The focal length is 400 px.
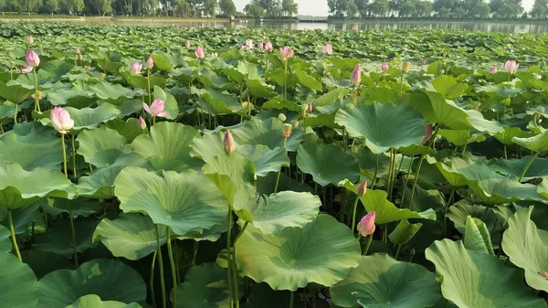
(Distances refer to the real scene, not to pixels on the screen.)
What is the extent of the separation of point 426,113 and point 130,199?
1136mm

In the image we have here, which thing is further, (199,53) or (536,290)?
(199,53)

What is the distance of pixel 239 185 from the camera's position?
1106 millimetres

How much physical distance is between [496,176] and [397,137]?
1.32 ft

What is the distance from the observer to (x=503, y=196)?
1342 mm

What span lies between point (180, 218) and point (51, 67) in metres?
2.88

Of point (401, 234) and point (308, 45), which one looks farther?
point (308, 45)

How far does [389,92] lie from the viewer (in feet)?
6.17

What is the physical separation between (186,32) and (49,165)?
12.6 m

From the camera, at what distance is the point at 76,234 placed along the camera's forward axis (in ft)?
4.67

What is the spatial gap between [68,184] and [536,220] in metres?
1.53

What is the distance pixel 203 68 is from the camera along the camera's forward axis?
9.90 feet

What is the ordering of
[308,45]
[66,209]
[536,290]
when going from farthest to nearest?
1. [308,45]
2. [66,209]
3. [536,290]

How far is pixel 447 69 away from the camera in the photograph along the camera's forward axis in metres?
3.81

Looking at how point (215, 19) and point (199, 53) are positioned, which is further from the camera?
point (215, 19)

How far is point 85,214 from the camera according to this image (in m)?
1.43

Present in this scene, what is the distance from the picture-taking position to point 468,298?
0.95 metres

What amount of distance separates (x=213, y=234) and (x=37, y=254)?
553mm

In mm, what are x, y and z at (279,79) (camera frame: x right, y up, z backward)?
(42, 527, -2854)

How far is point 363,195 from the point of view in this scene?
1190 mm

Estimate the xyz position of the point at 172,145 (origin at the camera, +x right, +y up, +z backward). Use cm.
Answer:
(-42, 3, -165)

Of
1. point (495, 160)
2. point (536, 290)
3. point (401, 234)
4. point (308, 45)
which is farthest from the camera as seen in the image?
point (308, 45)

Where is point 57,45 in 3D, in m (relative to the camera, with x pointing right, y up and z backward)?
(-3.67, 1.84, -6.78)
